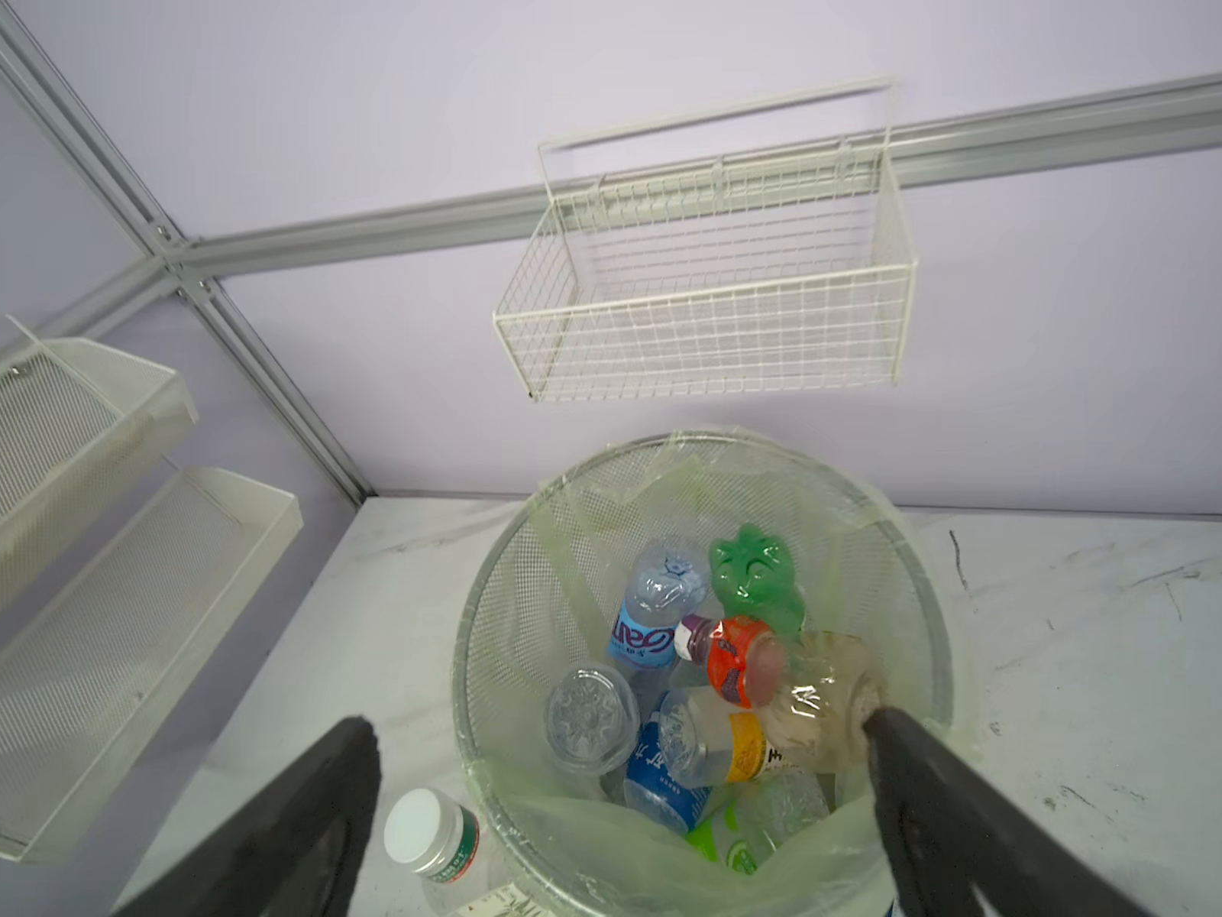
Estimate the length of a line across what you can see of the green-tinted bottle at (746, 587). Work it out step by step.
Real span ≈ 6.0 cm
Endpoints: (716, 595), (796, 576)
Span in pixels = √((796 - 716)² + (595 - 576)²) = 82 px
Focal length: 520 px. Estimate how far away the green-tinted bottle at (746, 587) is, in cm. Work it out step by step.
Depth = focal length × real span / span in pixels = 520 × 6.0 / 82 = 38.0 cm
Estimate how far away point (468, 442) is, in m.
0.74
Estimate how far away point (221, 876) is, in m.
0.06
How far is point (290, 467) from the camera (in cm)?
76.3
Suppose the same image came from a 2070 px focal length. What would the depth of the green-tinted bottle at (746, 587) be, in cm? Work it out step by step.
Depth = focal length × real span / span in pixels = 2070 × 6.0 / 82 = 151.5 cm
